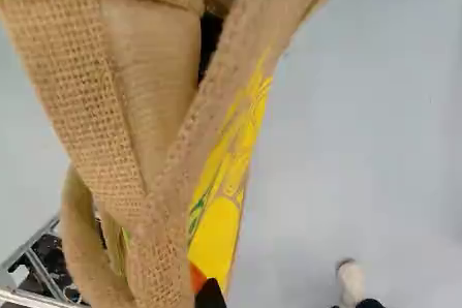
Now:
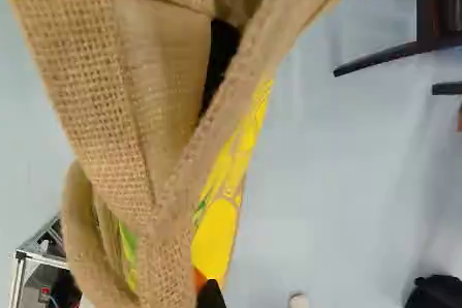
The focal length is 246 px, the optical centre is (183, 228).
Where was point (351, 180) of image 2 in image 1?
[392, 100]
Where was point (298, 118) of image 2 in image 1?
[301, 32]
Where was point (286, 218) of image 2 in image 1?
[313, 170]
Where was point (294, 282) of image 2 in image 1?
[338, 250]
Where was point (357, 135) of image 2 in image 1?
[387, 37]
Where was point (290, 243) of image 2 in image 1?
[325, 201]
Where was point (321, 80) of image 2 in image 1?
out of view
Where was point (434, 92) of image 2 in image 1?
out of view
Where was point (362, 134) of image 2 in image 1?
[394, 34]
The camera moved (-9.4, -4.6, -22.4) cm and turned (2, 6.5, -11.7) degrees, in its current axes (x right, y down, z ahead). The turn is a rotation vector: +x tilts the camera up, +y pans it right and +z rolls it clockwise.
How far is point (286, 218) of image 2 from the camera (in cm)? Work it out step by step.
Same point in image 1: (313, 170)
Lens distortion: small
Without the rotation = (313, 170) rotated by (-2, -6.5, 11.7) degrees = (286, 205)
Parallax in y = 205 − 218 = -13 px
Pixels from centre = 205 − 228 = -23 px
Depth = (focal length × move down − pixels from centre × move ahead) ÷ parallax = (246 × (-4.6) − (-23) × (-22.4)) ÷ (-13) = (-1131.6 − 515.2) ÷ (-13) = -1646.8 ÷ (-13) = 126.7 cm
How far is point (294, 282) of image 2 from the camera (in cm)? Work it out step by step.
Same point in image 1: (338, 250)
Lens distortion: small
Without the rotation = (338, 250) rotated by (-2, -6.5, 11.7) degrees = (294, 284)
Parallax in y = 284 − 282 = 2 px, too small to triangulate
Estimated depth ≈ 144.7 cm
